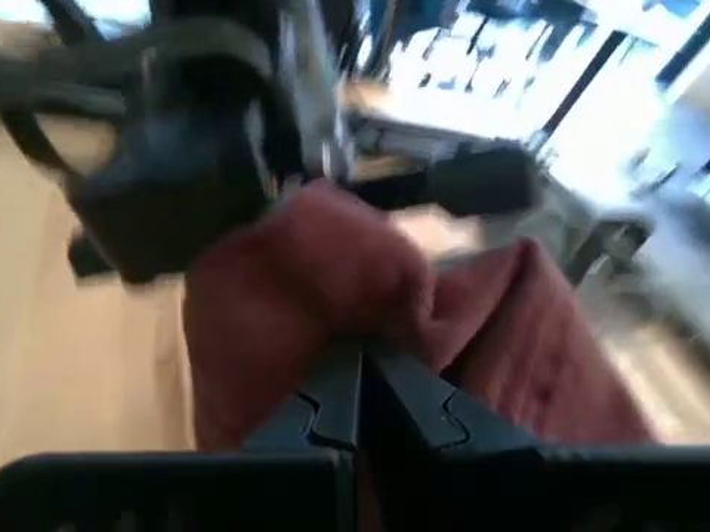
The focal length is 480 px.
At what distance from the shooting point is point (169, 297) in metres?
0.319

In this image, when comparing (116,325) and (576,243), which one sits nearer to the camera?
(116,325)

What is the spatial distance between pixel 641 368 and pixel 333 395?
1.533 feet

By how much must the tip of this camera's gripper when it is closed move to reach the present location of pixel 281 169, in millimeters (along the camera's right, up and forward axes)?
(-25, 48, 32)

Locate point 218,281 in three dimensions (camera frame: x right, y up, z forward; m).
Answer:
(-0.033, -0.004, 0.113)

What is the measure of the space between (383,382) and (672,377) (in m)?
0.479

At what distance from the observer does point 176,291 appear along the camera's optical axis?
325 mm

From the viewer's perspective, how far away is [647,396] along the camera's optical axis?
1.398ft

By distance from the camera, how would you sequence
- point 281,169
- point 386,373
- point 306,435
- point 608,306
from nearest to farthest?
point 306,435
point 386,373
point 281,169
point 608,306

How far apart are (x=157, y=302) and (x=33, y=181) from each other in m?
0.145

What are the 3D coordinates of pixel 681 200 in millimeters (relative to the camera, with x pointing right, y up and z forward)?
(1918, 388, 2956)

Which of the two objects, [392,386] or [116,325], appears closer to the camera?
[392,386]

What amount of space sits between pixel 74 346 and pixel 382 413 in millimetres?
256

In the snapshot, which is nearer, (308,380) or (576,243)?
(308,380)

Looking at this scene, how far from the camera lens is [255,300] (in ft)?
0.361

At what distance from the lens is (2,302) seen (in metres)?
0.273

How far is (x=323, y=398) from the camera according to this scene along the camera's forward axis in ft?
0.234

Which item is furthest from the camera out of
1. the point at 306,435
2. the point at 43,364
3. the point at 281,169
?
the point at 43,364

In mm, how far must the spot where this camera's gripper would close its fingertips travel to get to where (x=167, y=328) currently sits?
231

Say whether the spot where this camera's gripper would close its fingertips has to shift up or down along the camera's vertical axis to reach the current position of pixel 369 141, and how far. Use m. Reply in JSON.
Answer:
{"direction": "up", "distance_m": 0.157}

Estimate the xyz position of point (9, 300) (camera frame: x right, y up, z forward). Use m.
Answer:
(-0.210, -0.021, 0.275)

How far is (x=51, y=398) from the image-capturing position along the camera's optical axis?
247 mm

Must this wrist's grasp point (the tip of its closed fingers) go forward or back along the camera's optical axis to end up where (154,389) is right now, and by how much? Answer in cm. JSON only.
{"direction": "forward", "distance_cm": 16.3}

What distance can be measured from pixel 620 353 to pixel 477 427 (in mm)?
456

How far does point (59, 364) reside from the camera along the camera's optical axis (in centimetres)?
26.1

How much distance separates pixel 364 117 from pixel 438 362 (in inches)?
19.40

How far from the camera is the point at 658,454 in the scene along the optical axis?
0.123 ft
